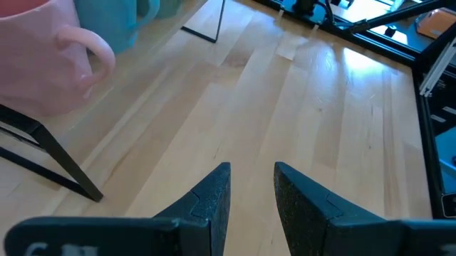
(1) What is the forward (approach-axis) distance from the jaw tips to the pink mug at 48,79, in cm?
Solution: 7.6 centimetres.
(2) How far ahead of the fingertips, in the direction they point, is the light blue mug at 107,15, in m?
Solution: Roughly 0.146 metres ahead of the tips.
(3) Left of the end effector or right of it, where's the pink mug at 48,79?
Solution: Hmm, left.
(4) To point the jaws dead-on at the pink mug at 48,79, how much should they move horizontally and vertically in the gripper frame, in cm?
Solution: It's 14.6 centimetres left and 3.3 centimetres up.
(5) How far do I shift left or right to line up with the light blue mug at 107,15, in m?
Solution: Roughly 0.128 metres left.
